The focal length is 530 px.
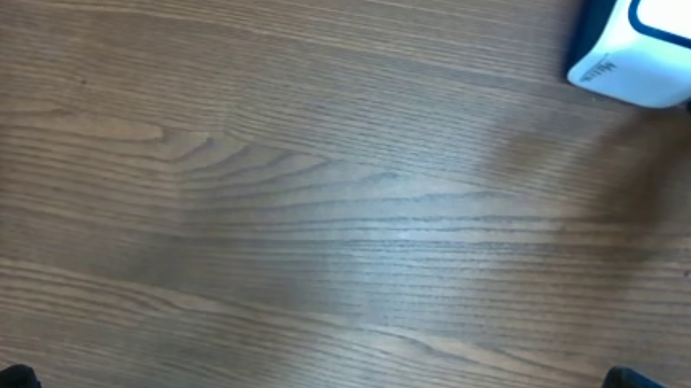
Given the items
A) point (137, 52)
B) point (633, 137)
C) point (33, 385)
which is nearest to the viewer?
point (33, 385)

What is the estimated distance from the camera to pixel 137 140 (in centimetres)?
40.1

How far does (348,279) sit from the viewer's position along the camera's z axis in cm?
40.5

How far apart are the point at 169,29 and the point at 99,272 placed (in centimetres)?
19.9

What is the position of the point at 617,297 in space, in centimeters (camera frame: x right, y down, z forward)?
(21.5, 8.2, 42.3)

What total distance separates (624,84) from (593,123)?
37mm

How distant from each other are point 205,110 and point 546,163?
10.80 inches

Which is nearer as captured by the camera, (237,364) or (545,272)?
(237,364)

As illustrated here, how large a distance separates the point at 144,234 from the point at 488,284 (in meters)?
0.271

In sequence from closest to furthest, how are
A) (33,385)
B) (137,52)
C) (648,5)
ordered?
(33,385) < (648,5) < (137,52)

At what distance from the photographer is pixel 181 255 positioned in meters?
0.395

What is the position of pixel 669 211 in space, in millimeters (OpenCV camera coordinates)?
(259, 15, 434)

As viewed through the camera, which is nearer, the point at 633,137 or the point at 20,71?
the point at 20,71

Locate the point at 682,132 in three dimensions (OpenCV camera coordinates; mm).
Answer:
(273, -49, 442)

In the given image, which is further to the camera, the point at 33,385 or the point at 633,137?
the point at 633,137

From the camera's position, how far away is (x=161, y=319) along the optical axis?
0.389 metres

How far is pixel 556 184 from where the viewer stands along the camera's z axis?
42.8 cm

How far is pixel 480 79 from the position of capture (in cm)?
43.1

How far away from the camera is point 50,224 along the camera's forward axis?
1.273ft

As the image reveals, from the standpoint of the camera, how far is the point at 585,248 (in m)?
0.424

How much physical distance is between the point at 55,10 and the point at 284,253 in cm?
26.6

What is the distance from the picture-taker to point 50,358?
0.378 meters

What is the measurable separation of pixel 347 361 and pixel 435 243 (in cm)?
11.4
